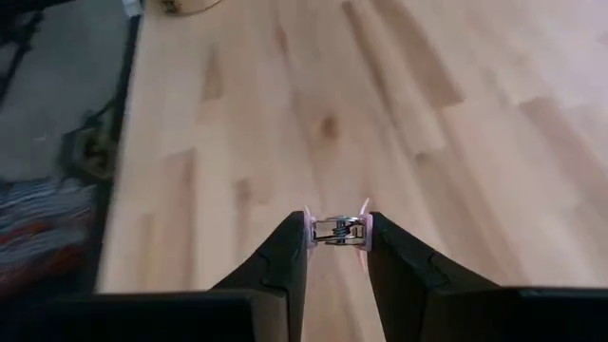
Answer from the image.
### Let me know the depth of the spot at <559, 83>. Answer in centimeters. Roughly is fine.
Roughly 33 centimeters from the viewpoint.

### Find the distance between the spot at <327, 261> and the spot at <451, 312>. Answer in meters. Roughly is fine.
The distance is about 0.22 meters.

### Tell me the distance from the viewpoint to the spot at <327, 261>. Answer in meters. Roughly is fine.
Looks like 0.27 meters.

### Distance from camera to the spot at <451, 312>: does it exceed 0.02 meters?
yes

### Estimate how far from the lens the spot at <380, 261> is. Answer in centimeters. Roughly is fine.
Somewhere near 9 centimeters.

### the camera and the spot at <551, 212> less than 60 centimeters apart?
yes

